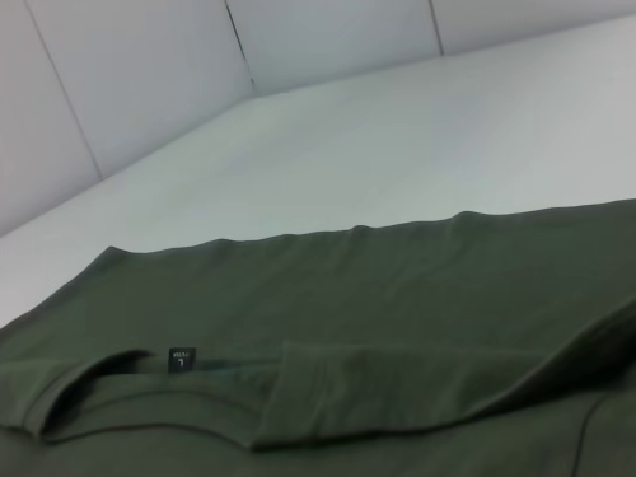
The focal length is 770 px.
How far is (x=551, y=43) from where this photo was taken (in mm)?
1011

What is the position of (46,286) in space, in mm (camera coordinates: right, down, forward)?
(-257, 46, 726)

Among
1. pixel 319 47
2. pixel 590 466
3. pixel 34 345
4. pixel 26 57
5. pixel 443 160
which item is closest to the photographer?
pixel 590 466

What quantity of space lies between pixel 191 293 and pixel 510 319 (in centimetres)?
26.3

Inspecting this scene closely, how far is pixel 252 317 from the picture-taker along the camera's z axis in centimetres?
49.8

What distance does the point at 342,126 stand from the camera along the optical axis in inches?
38.14

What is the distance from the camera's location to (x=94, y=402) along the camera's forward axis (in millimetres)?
445

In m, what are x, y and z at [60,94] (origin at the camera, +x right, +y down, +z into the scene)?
(-0.371, -0.207, 1.106)

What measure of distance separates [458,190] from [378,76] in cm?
62.7

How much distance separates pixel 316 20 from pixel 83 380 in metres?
0.93

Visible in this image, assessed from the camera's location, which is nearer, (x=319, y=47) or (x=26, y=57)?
(x=26, y=57)

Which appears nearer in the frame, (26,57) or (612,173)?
(612,173)

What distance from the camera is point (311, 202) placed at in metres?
0.71

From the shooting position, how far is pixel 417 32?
1181 millimetres

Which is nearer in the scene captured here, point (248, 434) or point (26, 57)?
point (248, 434)

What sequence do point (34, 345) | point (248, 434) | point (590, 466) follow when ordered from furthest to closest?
1. point (34, 345)
2. point (248, 434)
3. point (590, 466)

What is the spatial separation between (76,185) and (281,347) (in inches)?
30.35

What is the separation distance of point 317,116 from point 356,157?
11.25 inches

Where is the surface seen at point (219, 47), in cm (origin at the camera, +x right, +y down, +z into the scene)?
(-17.4, -33.8, 136.2)

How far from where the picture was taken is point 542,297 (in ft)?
1.35

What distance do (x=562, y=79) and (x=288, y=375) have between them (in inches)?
22.15

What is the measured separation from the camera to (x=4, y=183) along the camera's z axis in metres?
1.03

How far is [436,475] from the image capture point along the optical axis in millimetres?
300
